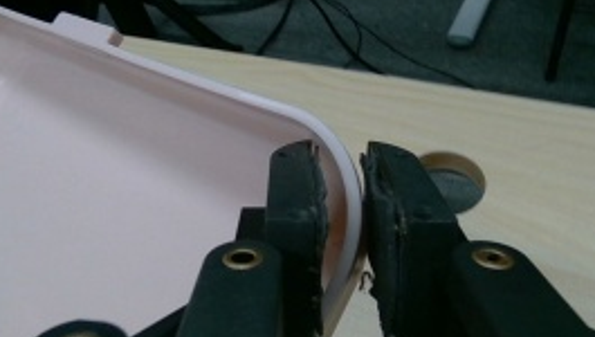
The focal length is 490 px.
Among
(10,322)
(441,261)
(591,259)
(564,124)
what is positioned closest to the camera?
(441,261)

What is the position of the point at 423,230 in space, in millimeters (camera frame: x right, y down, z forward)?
(19, 9, 75)

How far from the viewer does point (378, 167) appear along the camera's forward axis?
9.8cm

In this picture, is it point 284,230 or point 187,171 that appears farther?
point 187,171

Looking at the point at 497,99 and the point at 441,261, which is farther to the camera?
the point at 497,99

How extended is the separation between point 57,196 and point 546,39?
4.483 feet

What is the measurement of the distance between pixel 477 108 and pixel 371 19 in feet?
3.99

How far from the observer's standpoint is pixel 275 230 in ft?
0.25

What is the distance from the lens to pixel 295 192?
0.09 m

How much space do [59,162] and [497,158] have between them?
246 mm

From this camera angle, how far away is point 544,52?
4.086 ft

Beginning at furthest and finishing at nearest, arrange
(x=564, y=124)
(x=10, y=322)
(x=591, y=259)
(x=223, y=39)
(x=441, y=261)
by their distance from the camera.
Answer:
(x=223, y=39) → (x=564, y=124) → (x=591, y=259) → (x=10, y=322) → (x=441, y=261)

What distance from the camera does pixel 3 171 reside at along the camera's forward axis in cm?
20.2

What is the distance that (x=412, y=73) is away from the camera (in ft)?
4.24

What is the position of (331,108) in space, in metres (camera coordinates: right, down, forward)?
(0.025, -0.044, 0.362)

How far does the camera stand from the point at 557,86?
1.17 m

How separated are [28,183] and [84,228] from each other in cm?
3.7

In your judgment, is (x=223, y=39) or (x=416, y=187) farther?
(x=223, y=39)

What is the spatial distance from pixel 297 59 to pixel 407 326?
1380 millimetres

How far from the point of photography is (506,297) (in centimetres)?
6.2

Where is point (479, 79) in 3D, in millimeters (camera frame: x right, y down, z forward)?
(462, -226, 1232)

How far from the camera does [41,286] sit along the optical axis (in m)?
0.18

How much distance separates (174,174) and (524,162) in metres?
0.22
